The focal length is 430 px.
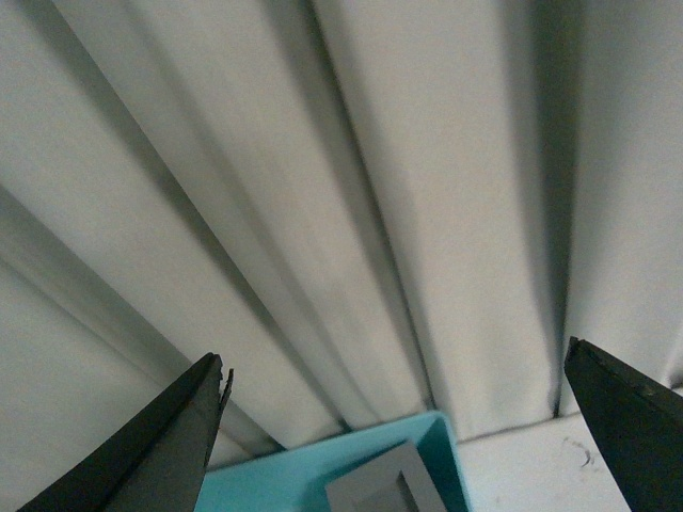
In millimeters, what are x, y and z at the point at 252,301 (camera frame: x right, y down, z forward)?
(-60, 27, 285)

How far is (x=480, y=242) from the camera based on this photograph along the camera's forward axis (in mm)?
254

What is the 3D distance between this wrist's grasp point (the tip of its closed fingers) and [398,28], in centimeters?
12.7

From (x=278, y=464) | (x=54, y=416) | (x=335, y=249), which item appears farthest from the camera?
(x=278, y=464)

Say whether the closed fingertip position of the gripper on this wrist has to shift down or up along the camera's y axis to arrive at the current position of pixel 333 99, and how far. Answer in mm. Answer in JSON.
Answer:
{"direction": "up", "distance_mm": 94}

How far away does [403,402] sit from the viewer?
0.37 metres

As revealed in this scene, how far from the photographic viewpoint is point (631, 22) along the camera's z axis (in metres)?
0.16

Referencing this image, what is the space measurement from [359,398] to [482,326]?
119 mm

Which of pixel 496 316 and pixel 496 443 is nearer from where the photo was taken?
pixel 496 316

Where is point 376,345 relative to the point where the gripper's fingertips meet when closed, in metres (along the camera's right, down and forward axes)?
(0.017, 0.038, 0.207)

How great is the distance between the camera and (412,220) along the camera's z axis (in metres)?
0.23

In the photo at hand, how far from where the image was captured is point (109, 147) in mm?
195

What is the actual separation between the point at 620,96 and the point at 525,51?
0.150ft

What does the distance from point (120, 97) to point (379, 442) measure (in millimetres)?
337

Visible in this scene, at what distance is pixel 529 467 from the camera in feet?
1.34

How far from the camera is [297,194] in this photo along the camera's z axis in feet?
0.70

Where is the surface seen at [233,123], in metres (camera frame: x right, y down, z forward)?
(-0.047, -0.060, 0.183)

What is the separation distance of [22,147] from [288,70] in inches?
4.80

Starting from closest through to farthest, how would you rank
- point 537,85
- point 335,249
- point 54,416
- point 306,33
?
point 306,33, point 537,85, point 335,249, point 54,416

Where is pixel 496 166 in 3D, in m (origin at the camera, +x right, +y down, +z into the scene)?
(0.082, -0.050, 0.224)

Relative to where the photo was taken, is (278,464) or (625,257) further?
(278,464)

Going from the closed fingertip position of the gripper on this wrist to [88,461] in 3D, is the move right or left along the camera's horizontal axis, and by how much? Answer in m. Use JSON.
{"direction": "left", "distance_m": 0.049}

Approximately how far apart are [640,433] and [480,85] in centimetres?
15.6

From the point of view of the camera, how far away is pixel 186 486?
8.3cm

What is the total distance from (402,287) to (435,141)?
0.10 metres

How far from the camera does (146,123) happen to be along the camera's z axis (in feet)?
0.61

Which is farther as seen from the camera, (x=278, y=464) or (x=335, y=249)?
(x=278, y=464)
